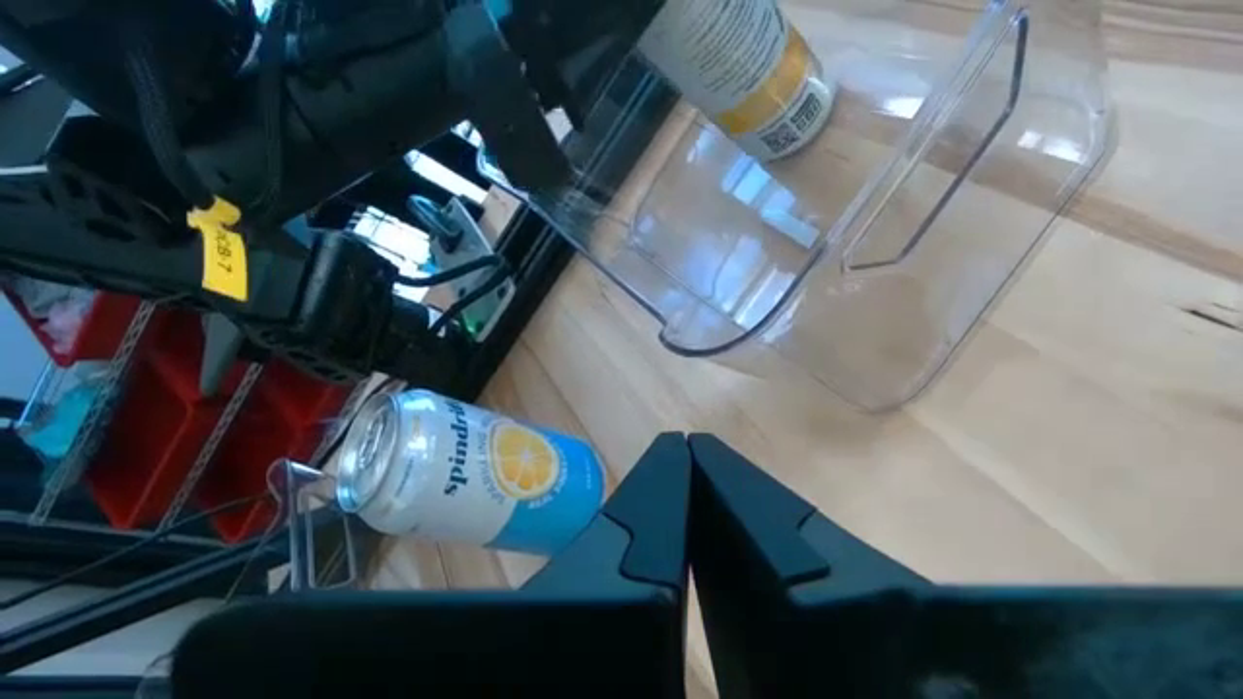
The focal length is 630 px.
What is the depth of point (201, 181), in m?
0.229
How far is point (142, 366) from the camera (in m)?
2.036
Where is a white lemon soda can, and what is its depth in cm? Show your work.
Pixel: (455, 474)
Edges: (462, 541), (480, 410)
Apparent size = √((480 − 462)² + (541 − 410)²) = 132 px
True size ≈ 6.1 cm
Distance = focal length × true size ÷ apparent size = 630 × 6.1 ÷ 132 = 29.1 cm
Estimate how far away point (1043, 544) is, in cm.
19.5
